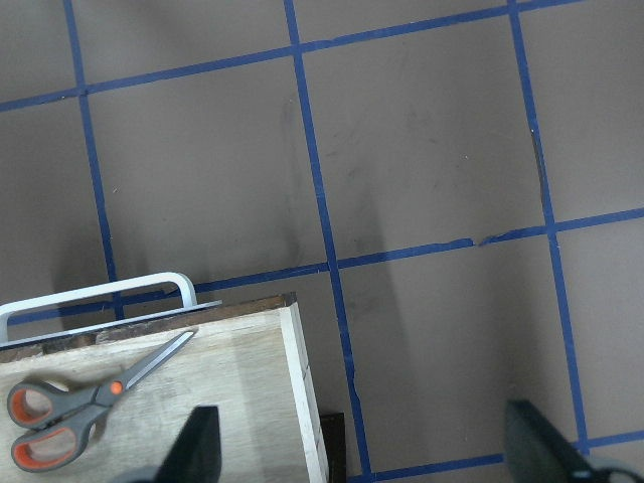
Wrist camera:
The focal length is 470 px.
left or right from the fingertips to the scissors: left
distance, fingertips to the white handle (centimetres): 24.4
camera-to-scissors distance (centimetres): 35.9
